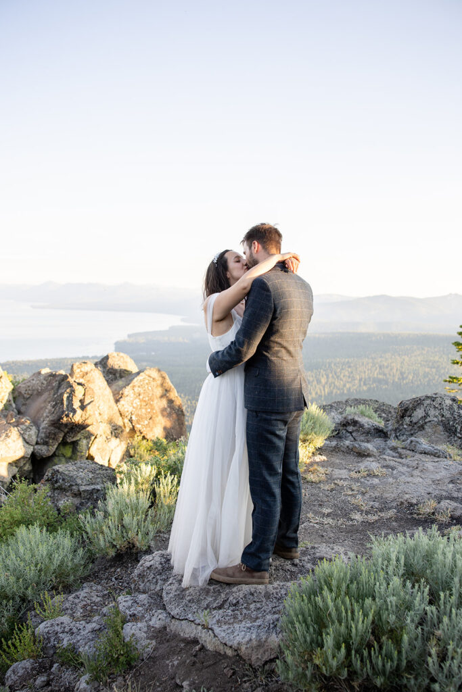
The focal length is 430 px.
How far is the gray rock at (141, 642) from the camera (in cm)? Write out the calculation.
Edge pixels: (140, 622), (140, 658)
Physical span ≈ 24.0 cm
Span in the image = 658 - 622 = 36 px
Depth = focal length * physical span / span in the image = 430 * 24.0 / 36 = 286.7 cm
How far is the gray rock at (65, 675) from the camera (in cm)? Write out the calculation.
Edge pixels: (49, 677), (80, 677)
Physical span ≈ 19.2 cm
Span in the image = 80 - 49 = 31 px
Depth = focal length * physical span / span in the image = 430 * 19.2 / 31 = 266.3 cm
